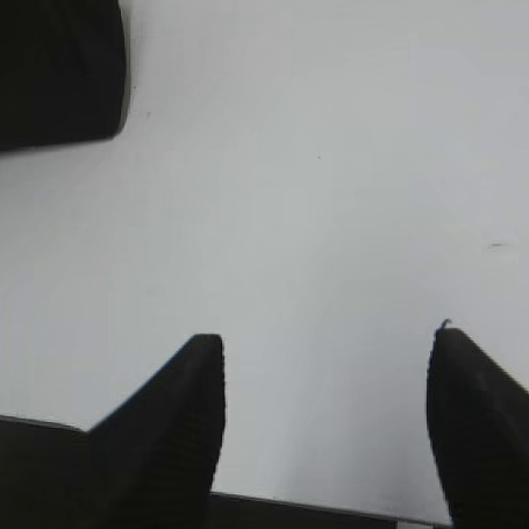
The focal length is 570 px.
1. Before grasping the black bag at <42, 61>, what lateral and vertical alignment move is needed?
17.9 cm left / 3.5 cm up
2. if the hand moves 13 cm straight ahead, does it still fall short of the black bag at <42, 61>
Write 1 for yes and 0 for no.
1
